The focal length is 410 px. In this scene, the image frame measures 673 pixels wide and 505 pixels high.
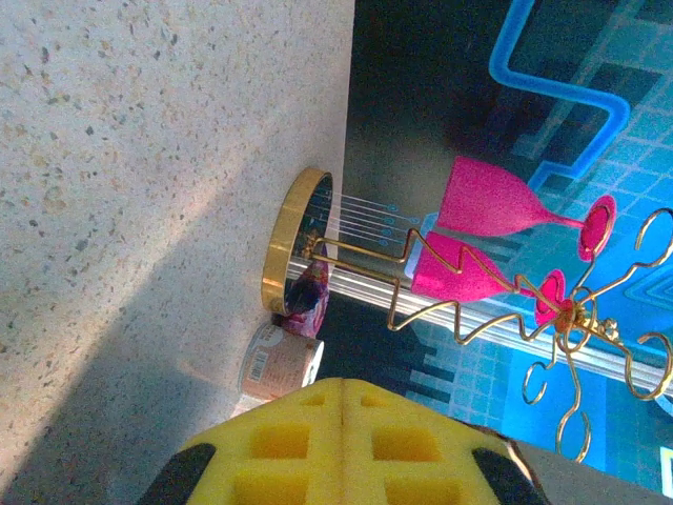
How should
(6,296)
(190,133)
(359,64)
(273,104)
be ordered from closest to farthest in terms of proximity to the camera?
(6,296) < (190,133) < (273,104) < (359,64)

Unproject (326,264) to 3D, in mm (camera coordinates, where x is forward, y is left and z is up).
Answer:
(524, 13, -16)

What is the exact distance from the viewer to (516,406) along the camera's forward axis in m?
0.801

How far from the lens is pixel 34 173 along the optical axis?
0.376 ft

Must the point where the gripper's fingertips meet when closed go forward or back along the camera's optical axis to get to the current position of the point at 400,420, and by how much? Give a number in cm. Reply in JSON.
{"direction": "back", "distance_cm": 2.2}

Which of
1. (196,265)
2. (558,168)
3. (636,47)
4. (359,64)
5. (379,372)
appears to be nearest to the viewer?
(196,265)

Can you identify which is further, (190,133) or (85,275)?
(190,133)

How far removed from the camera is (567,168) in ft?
1.607

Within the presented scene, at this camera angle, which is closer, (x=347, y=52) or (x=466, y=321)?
(x=347, y=52)

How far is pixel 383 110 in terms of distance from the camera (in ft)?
1.637

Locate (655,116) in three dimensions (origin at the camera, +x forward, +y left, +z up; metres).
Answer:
(0.402, -0.317, 0.135)

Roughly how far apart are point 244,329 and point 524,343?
2.232 feet

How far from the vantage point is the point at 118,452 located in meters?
0.207

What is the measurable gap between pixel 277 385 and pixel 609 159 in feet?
1.435

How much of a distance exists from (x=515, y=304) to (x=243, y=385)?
587mm

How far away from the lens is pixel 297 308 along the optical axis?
1.482 ft

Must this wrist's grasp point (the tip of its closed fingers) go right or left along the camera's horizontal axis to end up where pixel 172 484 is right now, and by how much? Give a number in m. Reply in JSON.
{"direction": "left", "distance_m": 0.024}

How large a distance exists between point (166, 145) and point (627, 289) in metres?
0.700

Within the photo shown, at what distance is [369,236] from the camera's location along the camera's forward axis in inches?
29.53

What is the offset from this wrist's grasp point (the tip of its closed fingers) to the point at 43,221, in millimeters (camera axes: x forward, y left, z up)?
(29, 90, 43)

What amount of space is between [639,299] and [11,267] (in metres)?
0.778

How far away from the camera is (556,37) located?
0.368 m

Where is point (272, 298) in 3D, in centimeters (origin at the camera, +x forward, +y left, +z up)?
(38.2, 5.9, -4.3)

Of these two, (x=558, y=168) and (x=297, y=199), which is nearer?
(x=297, y=199)

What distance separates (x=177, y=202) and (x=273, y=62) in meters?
0.117

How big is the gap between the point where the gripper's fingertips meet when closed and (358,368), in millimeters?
762

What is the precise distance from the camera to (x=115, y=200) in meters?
0.150
